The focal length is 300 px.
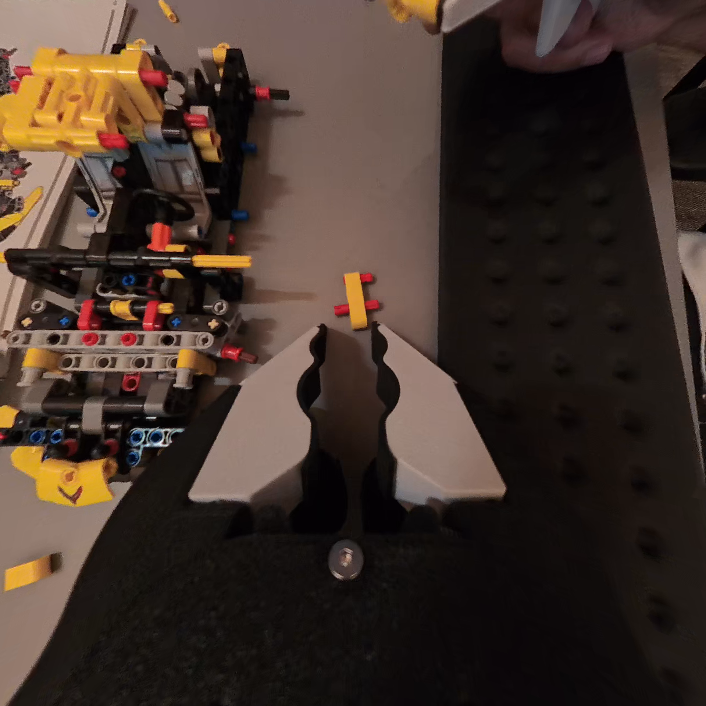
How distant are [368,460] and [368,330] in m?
0.07

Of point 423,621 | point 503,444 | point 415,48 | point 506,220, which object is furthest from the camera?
point 415,48

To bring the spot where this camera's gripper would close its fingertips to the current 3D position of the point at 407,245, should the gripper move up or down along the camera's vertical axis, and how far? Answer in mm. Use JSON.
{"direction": "up", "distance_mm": 47}

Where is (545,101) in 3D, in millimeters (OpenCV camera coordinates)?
(107, -140, 165)

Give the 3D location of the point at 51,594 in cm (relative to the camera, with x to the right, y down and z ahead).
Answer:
(-12.8, 10.3, 12.6)

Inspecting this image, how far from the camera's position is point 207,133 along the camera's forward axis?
136 millimetres

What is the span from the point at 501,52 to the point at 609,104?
69 mm

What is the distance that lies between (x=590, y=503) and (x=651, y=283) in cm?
10.2

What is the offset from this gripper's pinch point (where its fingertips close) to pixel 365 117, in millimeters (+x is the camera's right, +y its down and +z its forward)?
(8, -138, 39)

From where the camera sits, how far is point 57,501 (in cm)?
11.1

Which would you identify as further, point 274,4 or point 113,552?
point 274,4

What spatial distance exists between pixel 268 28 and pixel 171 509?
30.4 centimetres

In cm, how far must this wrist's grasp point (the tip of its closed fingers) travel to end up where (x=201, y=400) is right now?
8.5

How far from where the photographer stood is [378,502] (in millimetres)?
135

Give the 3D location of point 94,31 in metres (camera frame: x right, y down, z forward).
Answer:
(-0.178, -0.222, 0.205)

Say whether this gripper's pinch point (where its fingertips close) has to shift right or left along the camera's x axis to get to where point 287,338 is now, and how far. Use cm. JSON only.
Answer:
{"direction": "left", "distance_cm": 3.5}

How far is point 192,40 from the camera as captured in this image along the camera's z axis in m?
0.21

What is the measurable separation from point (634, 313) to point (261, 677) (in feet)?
0.57

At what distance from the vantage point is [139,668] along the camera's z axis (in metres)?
0.04

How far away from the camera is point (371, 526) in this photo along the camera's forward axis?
133mm

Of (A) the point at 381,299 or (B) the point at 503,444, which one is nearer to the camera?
(B) the point at 503,444

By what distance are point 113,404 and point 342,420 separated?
96mm

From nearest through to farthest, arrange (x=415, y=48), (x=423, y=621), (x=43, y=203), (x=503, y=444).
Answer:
(x=423, y=621), (x=503, y=444), (x=43, y=203), (x=415, y=48)

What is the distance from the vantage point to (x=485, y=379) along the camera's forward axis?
0.430 feet

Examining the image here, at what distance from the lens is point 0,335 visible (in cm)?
14.9

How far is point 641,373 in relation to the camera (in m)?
0.12

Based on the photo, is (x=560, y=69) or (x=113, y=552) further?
(x=560, y=69)
